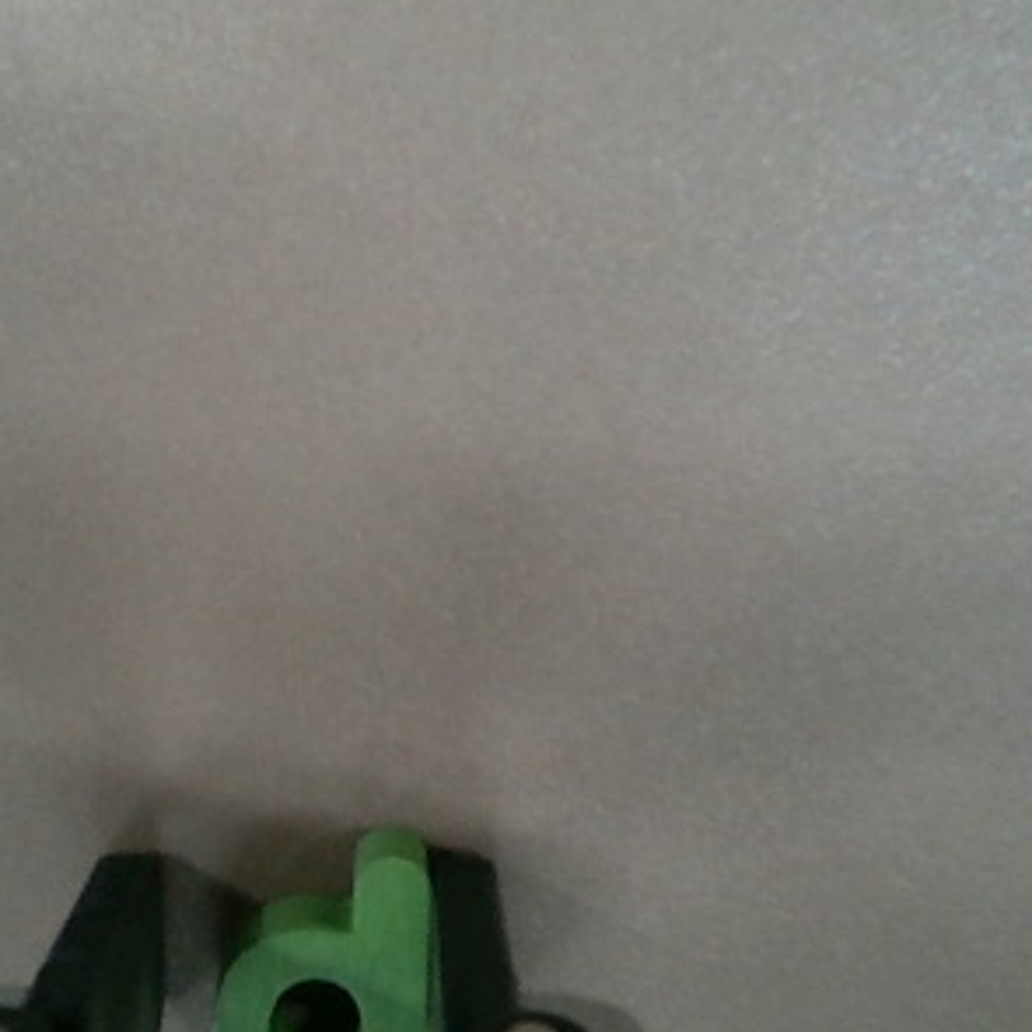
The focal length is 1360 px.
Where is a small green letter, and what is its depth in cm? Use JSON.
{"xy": [330, 981], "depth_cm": 15.0}
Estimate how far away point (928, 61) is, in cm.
13.3
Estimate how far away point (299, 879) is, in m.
0.15
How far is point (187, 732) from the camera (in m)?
0.15
